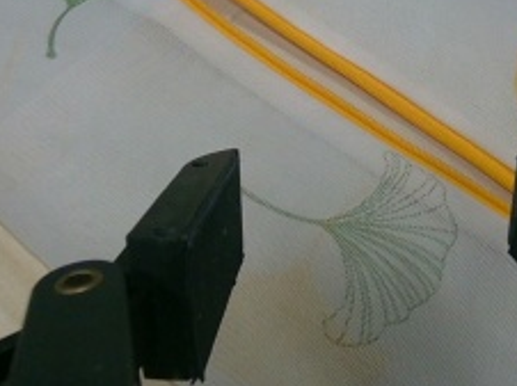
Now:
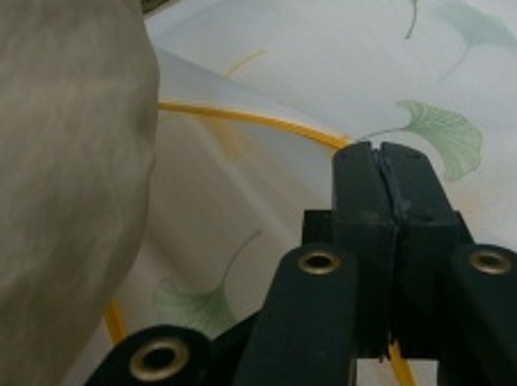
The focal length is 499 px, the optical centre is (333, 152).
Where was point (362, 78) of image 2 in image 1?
out of view
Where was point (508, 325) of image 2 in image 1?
on the gripper
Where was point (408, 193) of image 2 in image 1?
on the gripper
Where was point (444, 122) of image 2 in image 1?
out of view
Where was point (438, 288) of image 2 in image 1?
on the gripper
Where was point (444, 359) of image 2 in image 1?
on the gripper
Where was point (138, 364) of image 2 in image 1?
on the gripper
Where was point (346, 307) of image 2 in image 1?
on the gripper
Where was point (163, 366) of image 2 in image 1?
on the gripper
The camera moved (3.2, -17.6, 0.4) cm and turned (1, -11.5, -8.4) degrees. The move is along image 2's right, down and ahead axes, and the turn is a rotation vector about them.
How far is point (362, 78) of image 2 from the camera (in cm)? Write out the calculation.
Match in image 1: out of view, so can't triangulate
Depth by eye ≈ 26.5 cm
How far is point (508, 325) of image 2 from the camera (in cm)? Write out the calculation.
Match in image 1: it moves with the camera, so can't triangulate
Depth by eye ≈ 5.9 cm
